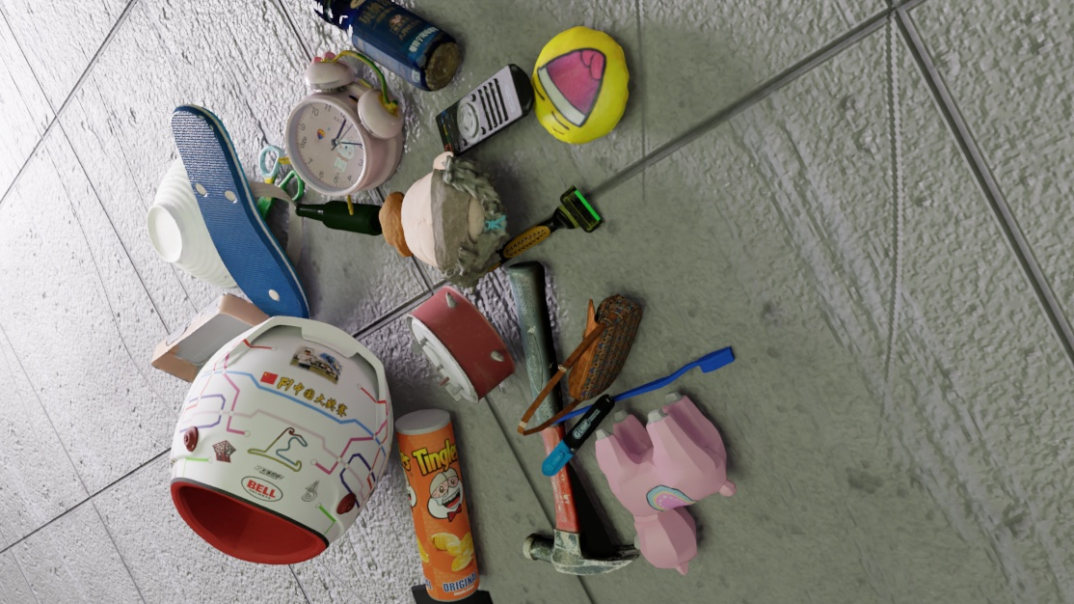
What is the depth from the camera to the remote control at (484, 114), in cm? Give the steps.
Edge pixels: (442, 142), (530, 79)
Actual span across the line of sight ≈ 9.8 cm
Apparent span = √((530 − 442)² + (142 − 79)²) = 108 px
Focal length ≈ 880 px
Depth = focal length × actual span ÷ apparent span = 880 × 9.8 ÷ 108 = 79.9 cm
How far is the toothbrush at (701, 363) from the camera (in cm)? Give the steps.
Edge pixels: (558, 422), (733, 348)
Actual span across the line of sight ≈ 17.1 cm
Apparent span = √((733 − 558)² + (422 − 348)²) = 190 px
Depth = focal length × actual span ÷ apparent span = 880 × 17.1 ÷ 190 = 79.2 cm
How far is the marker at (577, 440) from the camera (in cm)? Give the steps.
Edge pixels: (612, 396), (543, 474)
Actual span across the line of sight ≈ 9.8 cm
Apparent span = √((612 − 543)² + (474 − 396)²) = 104 px
Depth = focal length × actual span ÷ apparent span = 880 × 9.8 ÷ 104 = 82.9 cm
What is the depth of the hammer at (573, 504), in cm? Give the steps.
Edge pixels: (510, 266), (613, 570)
Actual span across the line of sight ≈ 31.6 cm
Apparent span = √((613 − 510)² + (570 − 266)²) = 321 px
Depth = focal length × actual span ÷ apparent span = 880 × 31.6 ÷ 321 = 86.6 cm
